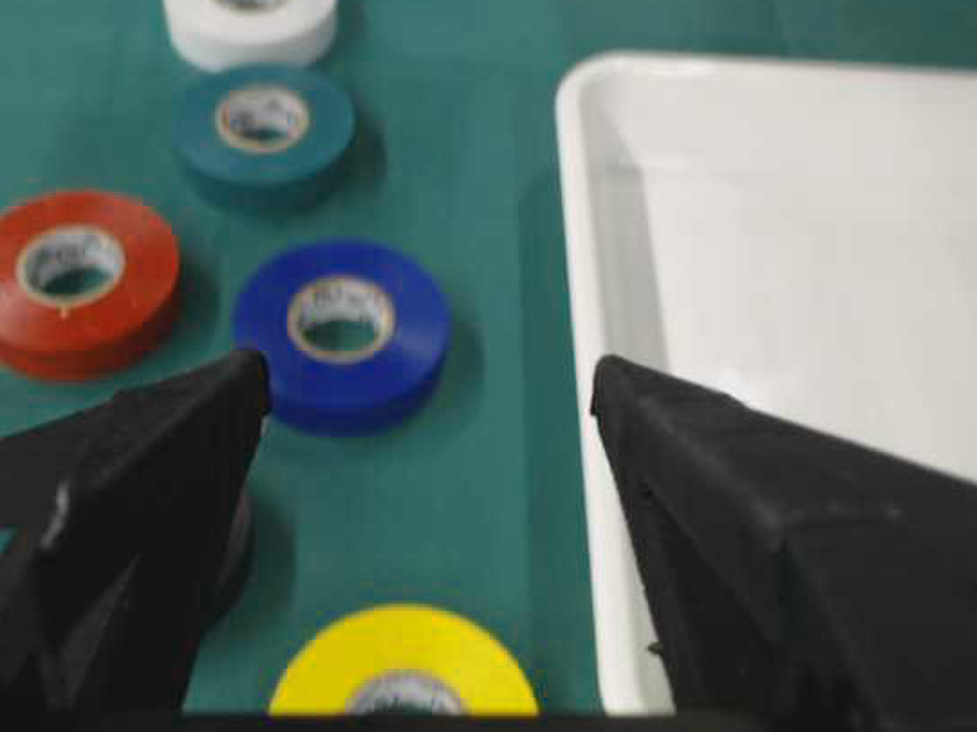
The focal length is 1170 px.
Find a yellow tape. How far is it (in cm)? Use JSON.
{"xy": [390, 656], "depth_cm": 32.9}
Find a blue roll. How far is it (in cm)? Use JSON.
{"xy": [345, 393], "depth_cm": 38.5}
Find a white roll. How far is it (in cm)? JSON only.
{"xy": [246, 0], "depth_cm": 52.5}
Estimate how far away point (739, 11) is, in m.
0.564
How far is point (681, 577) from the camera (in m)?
0.126
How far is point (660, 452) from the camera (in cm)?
12.5
